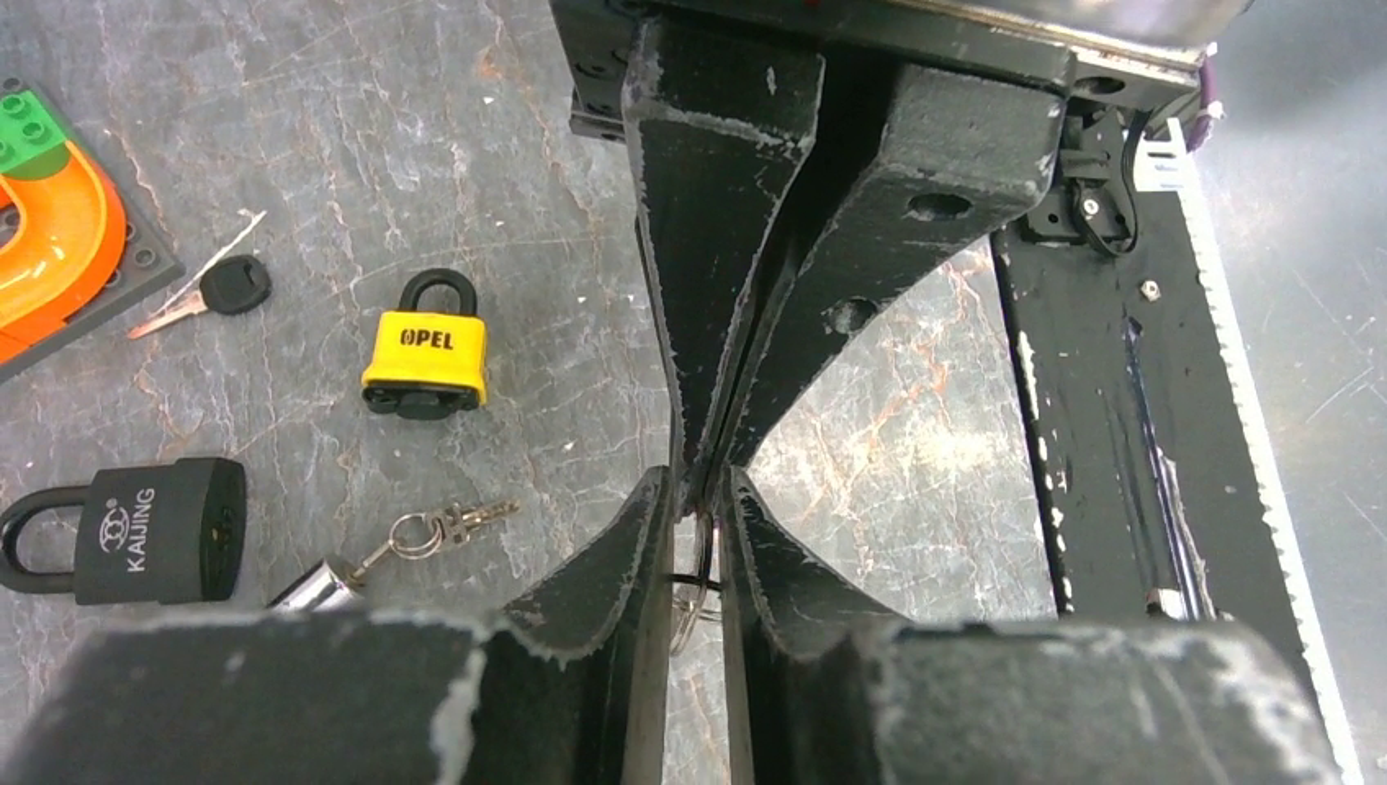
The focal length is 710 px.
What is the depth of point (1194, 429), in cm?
36.0
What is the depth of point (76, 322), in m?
0.30
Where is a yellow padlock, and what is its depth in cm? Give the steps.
Location: (426, 375)
Opposite edges: (375, 344), (484, 344)
Span in the image = 484 - 375 = 109 px
True span ≈ 4.5 cm
Distance = focal length × true span / span in the image = 710 × 4.5 / 109 = 29.3 cm
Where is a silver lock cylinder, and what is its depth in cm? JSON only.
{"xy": [324, 589], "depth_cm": 27.2}
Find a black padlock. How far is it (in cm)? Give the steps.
Location: (161, 527)
Opposite edges: (123, 468), (123, 602)
Span in the image = 602 - 468 = 134 px
True span ≈ 5.2 cm
Distance = focal length × true span / span in the image = 710 × 5.2 / 134 = 27.6 cm
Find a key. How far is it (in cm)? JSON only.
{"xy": [233, 285], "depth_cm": 32.0}
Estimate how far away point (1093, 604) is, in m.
0.33
